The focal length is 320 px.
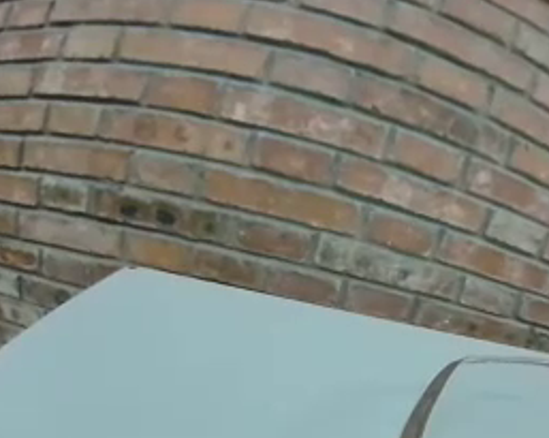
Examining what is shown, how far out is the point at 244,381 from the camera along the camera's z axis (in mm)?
231

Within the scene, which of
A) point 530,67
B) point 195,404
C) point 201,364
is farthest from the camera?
point 530,67

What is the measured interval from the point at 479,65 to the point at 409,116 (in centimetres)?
13.3

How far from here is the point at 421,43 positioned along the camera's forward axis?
430mm

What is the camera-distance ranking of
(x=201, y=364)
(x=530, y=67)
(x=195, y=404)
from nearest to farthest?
(x=195, y=404)
(x=201, y=364)
(x=530, y=67)

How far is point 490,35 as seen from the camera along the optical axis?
0.406m

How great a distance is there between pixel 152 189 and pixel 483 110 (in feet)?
1.614

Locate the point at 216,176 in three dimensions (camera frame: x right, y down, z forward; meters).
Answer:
(-0.081, -0.060, 0.505)

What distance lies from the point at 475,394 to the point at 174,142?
502 millimetres

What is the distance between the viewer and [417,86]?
43.7 centimetres

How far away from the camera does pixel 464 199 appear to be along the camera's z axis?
1.433 feet

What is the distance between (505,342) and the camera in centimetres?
44.0

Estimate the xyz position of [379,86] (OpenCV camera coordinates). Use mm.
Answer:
(130, -189, 448)

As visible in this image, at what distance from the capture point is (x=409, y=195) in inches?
17.83

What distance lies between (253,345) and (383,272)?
0.265m

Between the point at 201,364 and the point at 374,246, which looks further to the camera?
the point at 374,246

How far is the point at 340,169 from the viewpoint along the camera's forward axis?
47.0 cm

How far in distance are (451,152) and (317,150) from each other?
0.191 meters

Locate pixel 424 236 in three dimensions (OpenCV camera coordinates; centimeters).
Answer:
(21.7, 1.7, 45.4)

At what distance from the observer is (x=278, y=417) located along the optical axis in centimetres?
19.4

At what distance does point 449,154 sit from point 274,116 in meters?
0.250

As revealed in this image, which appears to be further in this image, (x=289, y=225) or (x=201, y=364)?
(x=289, y=225)

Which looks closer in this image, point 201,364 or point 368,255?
point 201,364
